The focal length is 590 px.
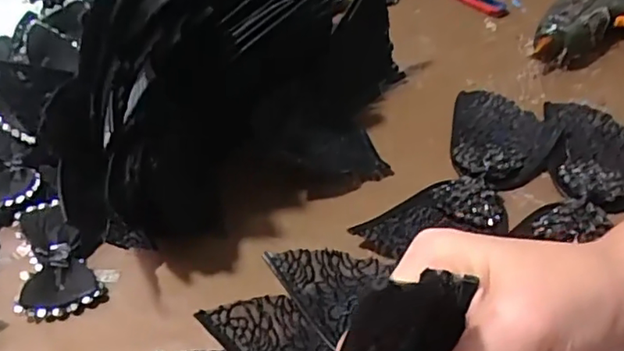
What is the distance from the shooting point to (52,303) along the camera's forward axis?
39.7 centimetres

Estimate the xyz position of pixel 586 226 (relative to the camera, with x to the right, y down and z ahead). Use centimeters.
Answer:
(19.2, 3.6, 40.5)

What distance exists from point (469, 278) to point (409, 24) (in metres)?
0.487

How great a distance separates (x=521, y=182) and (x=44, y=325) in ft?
1.190

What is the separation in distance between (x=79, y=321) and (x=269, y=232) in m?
0.144

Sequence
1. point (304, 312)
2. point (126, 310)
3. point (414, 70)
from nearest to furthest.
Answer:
point (304, 312), point (126, 310), point (414, 70)

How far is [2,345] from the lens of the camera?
38.3cm

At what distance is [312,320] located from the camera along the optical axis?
0.358 meters

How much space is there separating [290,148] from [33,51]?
0.231 metres

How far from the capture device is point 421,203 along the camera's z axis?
443 millimetres

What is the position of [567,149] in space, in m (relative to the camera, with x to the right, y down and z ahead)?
(0.206, -0.021, 0.471)

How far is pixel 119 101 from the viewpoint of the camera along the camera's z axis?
36.9 centimetres

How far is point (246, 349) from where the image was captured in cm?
33.5

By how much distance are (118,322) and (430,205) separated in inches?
9.29

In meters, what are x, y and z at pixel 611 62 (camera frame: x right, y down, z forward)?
(0.295, -0.112, 0.577)

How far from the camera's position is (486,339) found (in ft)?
0.656

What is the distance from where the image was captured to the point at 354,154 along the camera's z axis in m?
0.482

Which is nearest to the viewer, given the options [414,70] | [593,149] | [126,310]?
[126,310]

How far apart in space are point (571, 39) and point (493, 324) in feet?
1.438

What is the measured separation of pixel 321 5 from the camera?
47.3cm

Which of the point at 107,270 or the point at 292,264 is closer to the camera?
the point at 292,264

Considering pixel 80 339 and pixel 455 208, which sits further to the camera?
pixel 455 208

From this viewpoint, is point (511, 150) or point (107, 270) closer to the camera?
point (107, 270)
